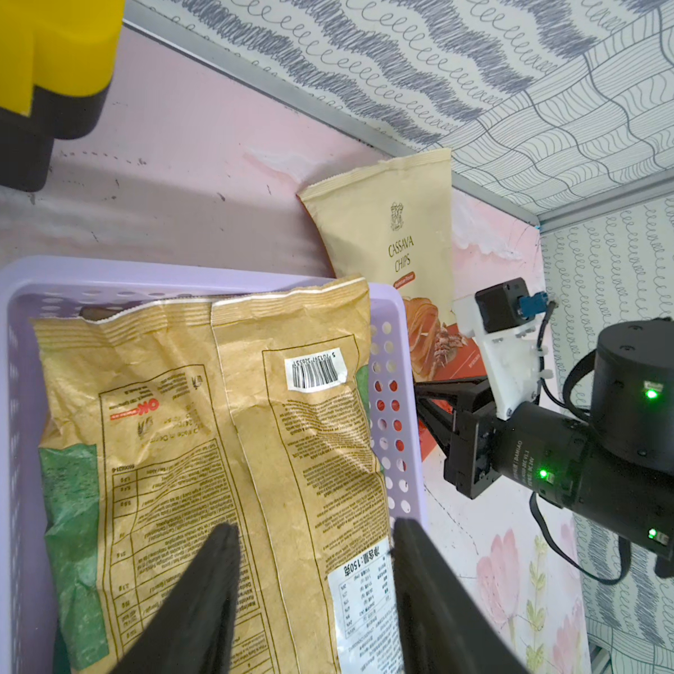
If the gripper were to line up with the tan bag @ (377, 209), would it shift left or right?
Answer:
Right.
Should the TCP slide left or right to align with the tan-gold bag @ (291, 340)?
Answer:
Left.
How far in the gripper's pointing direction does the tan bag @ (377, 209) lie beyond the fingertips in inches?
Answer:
Approx. 13.8 inches.
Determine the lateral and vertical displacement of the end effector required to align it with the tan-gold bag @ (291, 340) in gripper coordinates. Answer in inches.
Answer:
Left: 0.6 inches and down: 1.2 inches.
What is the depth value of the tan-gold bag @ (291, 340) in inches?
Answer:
Approx. 9.6 inches.
